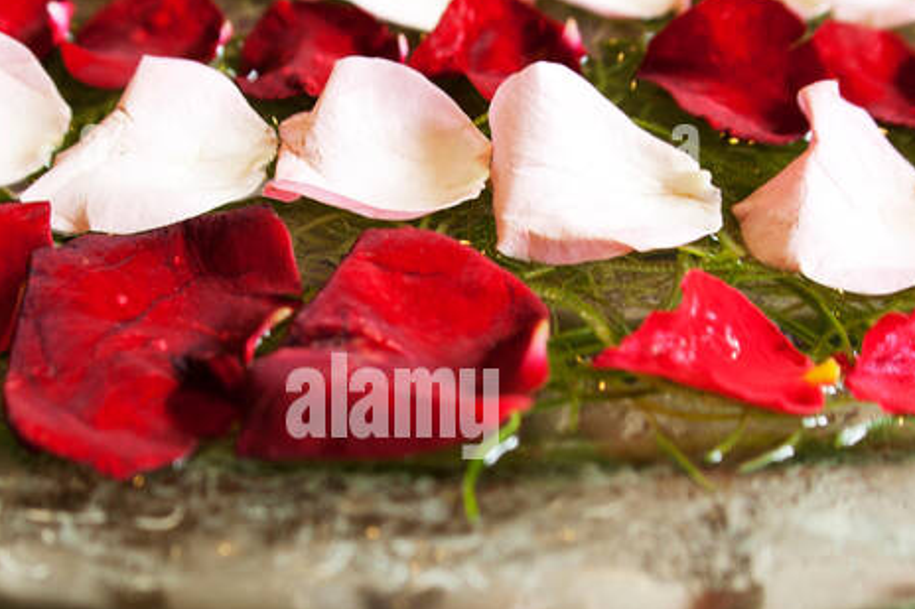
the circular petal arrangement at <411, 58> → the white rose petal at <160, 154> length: 5 cm
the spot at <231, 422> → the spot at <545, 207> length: 7 cm
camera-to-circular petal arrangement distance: 34 cm
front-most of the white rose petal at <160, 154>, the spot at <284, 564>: the spot at <284, 564>
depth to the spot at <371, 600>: 25 cm
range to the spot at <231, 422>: 27 cm
